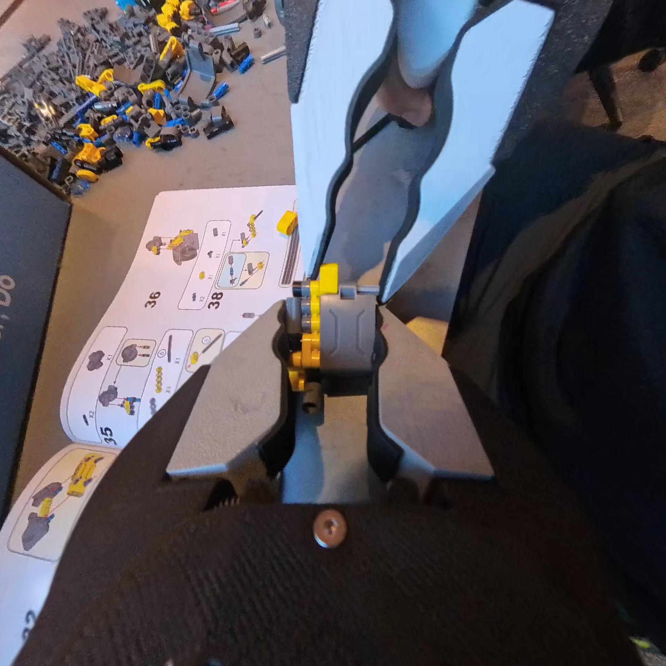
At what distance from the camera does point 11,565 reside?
13.0cm

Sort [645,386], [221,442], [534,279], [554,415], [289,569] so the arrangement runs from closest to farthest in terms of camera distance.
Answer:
1. [289,569]
2. [221,442]
3. [645,386]
4. [554,415]
5. [534,279]

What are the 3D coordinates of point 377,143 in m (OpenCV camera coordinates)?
(0.031, -0.132, 0.195)

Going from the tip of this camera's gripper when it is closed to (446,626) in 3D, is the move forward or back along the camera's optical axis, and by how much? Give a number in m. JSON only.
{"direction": "back", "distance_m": 0.113}

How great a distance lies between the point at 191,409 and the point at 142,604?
0.137 ft

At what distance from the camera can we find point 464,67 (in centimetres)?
8.9

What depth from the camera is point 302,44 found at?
0.306 ft

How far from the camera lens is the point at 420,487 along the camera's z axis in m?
0.065

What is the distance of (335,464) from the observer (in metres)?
0.140

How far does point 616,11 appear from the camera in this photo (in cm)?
17.4

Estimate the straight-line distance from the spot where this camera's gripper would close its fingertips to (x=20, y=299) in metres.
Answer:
0.202

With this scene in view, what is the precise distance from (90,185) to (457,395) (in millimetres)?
312

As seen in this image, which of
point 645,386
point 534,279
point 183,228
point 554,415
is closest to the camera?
point 645,386

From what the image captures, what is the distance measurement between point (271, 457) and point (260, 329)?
52mm

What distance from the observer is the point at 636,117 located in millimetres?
916

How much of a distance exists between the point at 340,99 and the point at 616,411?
19.2cm

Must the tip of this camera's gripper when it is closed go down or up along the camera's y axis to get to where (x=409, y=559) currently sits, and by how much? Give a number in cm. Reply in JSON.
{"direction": "down", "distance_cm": 5.2}

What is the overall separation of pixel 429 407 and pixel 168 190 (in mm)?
243

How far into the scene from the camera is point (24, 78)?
0.894 ft

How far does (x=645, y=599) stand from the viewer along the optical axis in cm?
15.2

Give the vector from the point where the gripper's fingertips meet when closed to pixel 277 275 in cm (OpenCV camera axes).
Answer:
(-3.4, -2.1, 2.1)

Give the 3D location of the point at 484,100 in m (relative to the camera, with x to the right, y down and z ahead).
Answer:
(0.049, -0.076, 0.091)

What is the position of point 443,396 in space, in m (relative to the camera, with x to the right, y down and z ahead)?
(0.032, 0.019, 0.081)

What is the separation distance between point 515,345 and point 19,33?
0.641 m

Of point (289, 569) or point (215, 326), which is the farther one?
point (215, 326)

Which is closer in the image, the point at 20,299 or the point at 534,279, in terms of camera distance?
the point at 20,299

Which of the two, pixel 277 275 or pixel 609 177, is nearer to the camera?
pixel 277 275
